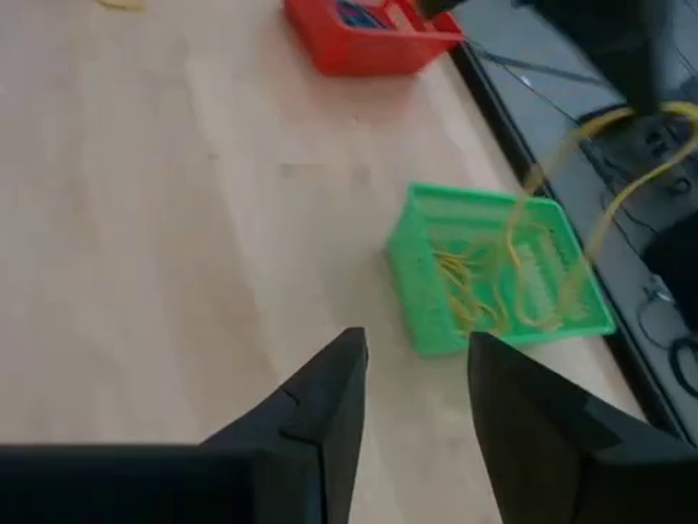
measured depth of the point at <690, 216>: 87.8 inches
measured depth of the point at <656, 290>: 86.6 inches
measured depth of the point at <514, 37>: 112.2 inches
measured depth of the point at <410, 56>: 17.0 inches
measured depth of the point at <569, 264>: 14.1 inches
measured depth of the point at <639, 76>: 7.7 inches
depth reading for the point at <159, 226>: 11.0 inches
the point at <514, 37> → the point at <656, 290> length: 67.9 inches
